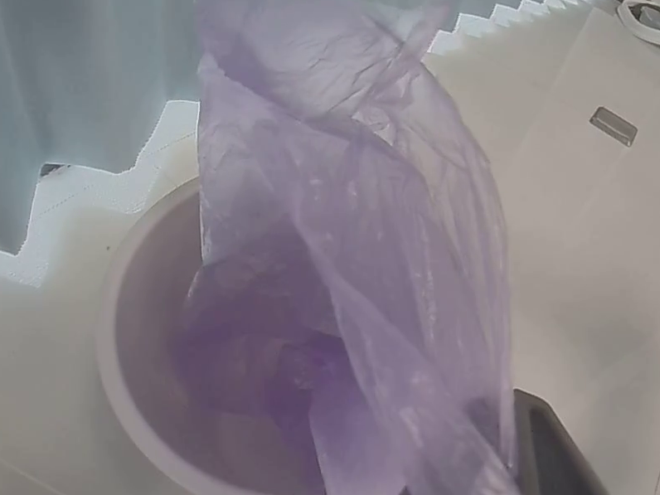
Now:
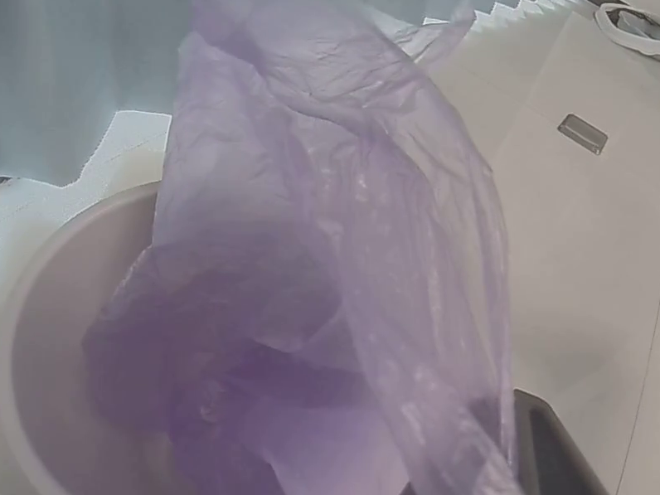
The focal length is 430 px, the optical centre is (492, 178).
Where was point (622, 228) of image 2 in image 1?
[654, 217]
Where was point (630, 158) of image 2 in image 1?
[659, 150]
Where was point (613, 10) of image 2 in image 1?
[635, 5]
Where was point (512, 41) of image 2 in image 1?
[538, 35]
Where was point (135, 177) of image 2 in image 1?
[188, 168]
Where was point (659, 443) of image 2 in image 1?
out of view
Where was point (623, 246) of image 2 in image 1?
[657, 234]
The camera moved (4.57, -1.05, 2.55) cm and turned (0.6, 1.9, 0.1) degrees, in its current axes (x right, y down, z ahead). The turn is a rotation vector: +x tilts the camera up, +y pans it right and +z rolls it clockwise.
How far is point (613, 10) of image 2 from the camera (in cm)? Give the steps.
In image 1: (635, 5)
Lens distortion: too large to triangulate
Estimated depth ≈ 188.2 cm
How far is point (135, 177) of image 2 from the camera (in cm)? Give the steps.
In image 1: (188, 168)
Lens distortion: too large to triangulate
Estimated depth ≈ 48.5 cm
